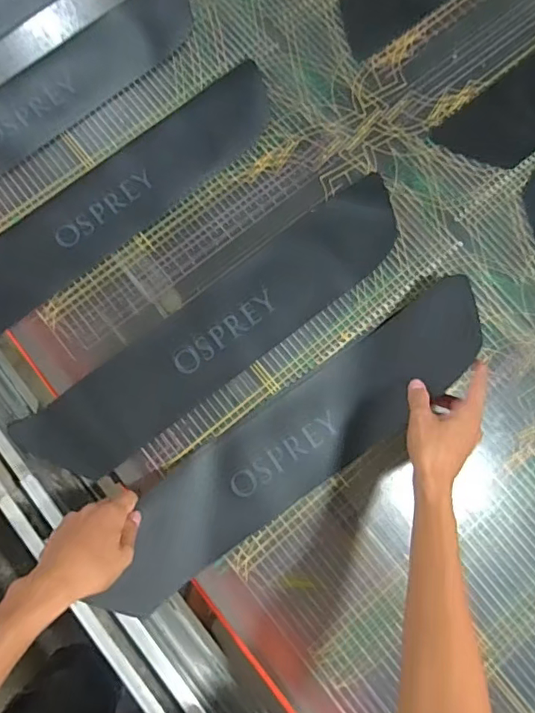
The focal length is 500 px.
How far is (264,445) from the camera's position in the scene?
625 mm

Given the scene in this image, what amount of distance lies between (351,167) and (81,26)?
1.516 ft

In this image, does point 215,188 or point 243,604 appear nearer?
point 243,604

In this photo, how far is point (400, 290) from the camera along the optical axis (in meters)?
0.67

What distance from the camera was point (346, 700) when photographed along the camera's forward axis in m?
0.59

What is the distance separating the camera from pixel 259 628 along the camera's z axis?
60.6 cm

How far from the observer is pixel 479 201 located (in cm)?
69.3

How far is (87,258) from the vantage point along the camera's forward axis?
668 mm

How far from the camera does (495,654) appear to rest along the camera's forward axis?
611 mm

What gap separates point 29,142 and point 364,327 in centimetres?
52.7

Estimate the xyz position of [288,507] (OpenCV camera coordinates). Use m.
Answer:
(0.025, 0.184, 0.622)

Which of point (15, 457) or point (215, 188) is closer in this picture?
point (15, 457)

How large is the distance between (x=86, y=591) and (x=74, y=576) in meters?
0.02

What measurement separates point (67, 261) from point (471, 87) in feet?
2.07

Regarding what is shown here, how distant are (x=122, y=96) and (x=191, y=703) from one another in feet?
2.54

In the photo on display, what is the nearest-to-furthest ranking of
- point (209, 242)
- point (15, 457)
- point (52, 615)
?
1. point (52, 615)
2. point (15, 457)
3. point (209, 242)

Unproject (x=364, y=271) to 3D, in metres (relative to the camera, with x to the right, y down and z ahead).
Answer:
(0.129, -0.113, 0.667)

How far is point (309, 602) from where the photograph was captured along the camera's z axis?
1.999ft

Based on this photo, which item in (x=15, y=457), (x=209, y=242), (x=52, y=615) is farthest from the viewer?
(x=209, y=242)

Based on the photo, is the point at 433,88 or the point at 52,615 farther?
the point at 433,88

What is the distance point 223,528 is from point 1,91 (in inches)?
26.72

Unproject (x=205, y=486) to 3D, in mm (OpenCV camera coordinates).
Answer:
(-74, 156, 608)

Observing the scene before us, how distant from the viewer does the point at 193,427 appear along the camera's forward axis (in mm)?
631
